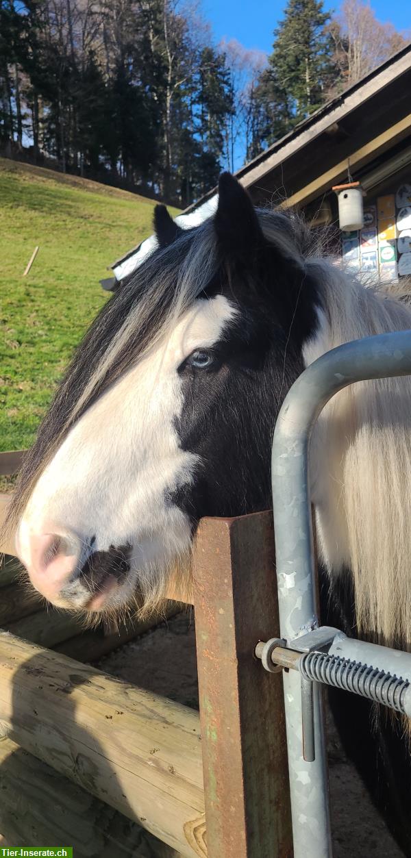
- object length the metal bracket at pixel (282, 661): 120 millimeters
